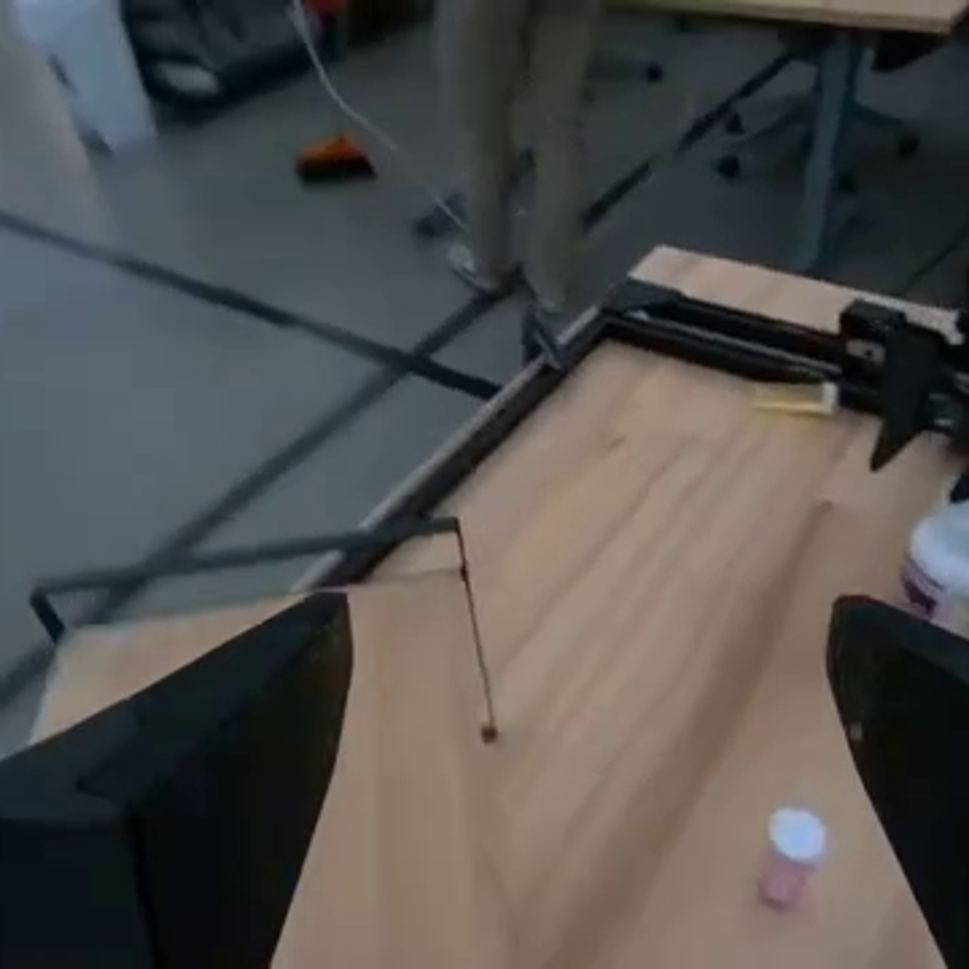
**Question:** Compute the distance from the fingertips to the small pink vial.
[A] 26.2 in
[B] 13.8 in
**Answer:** B

